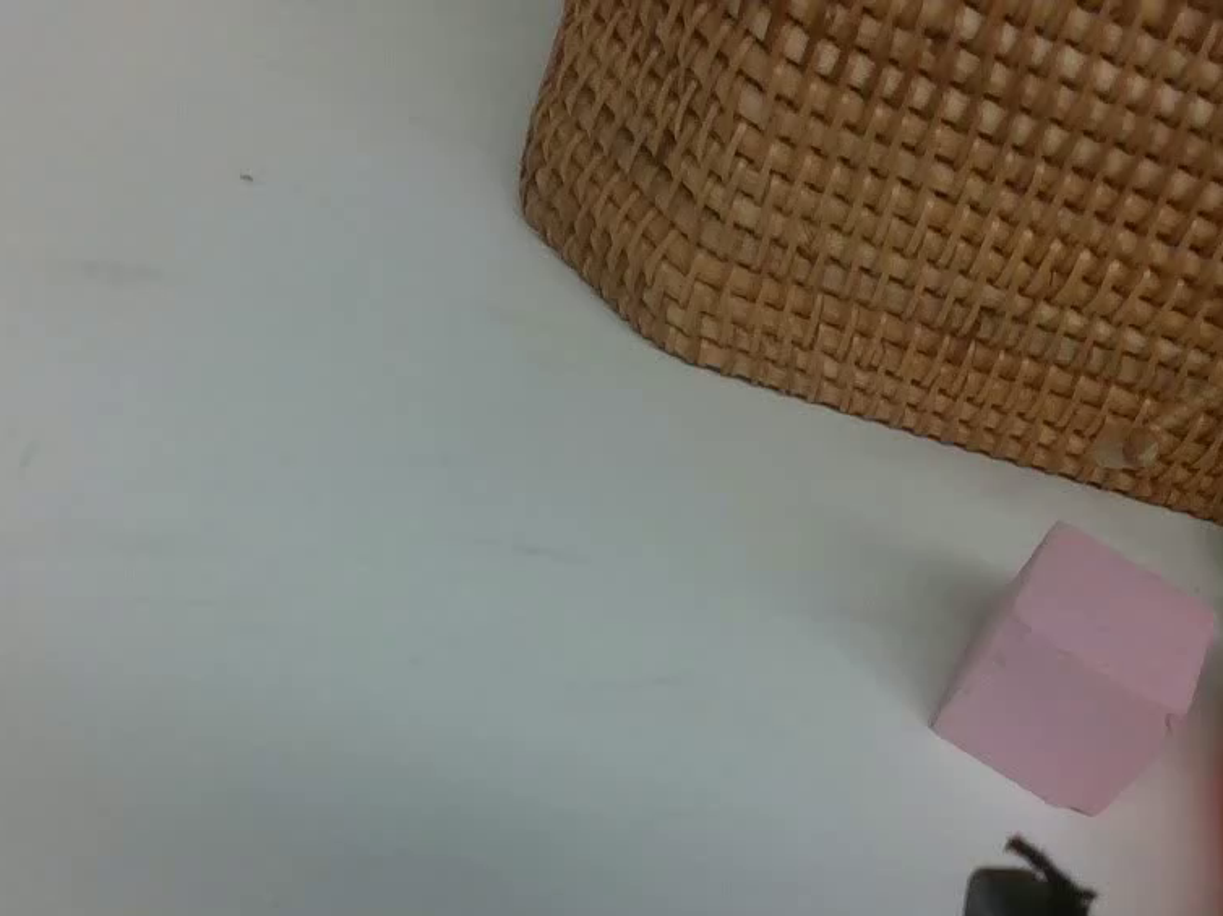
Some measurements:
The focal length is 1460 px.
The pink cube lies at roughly 259 mm from the camera.
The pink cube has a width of 36 mm.
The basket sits 304 mm from the camera.
